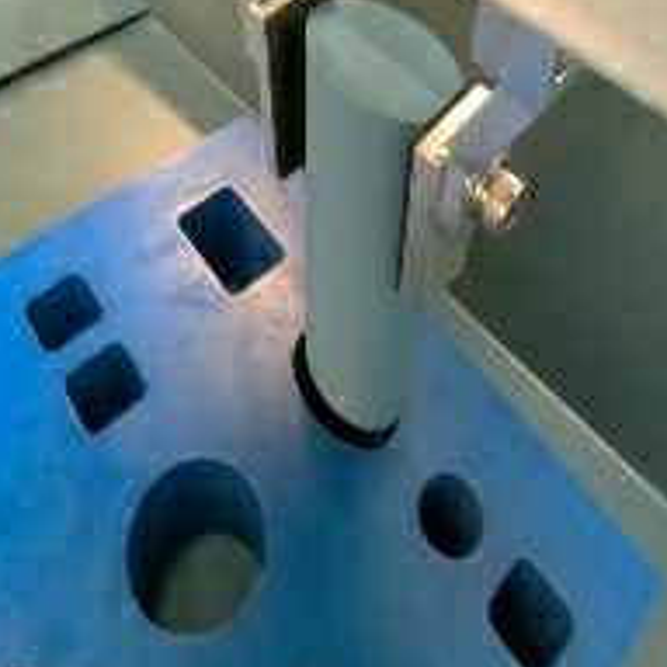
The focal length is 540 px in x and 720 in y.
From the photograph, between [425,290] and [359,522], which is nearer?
[425,290]

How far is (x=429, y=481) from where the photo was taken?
187mm

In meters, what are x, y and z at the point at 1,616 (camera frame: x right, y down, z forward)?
(-0.094, 0.060, 0.155)

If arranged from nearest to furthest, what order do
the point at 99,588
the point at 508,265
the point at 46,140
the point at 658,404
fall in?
the point at 99,588 → the point at 658,404 → the point at 508,265 → the point at 46,140

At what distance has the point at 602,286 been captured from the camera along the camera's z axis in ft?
0.79

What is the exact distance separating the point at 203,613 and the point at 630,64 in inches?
7.71

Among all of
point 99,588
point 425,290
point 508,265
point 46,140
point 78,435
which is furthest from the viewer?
point 46,140

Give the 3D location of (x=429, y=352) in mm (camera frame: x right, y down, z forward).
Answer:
(37, 6, 212)

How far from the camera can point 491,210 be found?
0.11 metres

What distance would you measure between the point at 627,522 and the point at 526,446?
0.270ft

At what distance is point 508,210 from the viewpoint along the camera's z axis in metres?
0.10

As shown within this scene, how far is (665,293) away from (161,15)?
0.34 m

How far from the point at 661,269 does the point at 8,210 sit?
321mm

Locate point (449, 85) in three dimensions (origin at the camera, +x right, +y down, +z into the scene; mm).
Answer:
(26, -42, 120)

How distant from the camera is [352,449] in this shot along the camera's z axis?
0.19 m

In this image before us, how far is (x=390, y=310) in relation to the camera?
151 millimetres

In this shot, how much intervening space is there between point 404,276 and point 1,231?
24.5 cm

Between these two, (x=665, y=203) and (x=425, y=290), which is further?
(x=665, y=203)

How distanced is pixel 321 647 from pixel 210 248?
150 millimetres

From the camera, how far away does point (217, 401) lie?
7.60 inches

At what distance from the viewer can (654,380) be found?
23.8cm

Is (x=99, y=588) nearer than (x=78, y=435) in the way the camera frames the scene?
Yes

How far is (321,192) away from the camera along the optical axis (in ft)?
0.45
